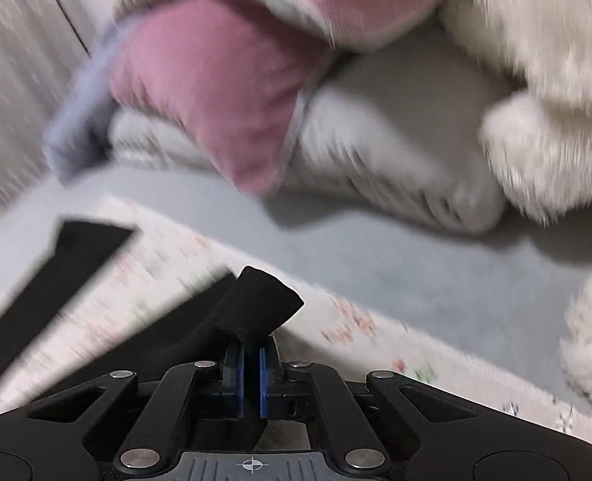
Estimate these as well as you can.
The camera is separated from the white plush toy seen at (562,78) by 5.5 in.
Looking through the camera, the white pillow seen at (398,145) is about 8.9 in away.
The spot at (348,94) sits 10.0 in from the camera.
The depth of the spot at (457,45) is 8.4 in.
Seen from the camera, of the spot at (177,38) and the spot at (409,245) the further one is the spot at (177,38).
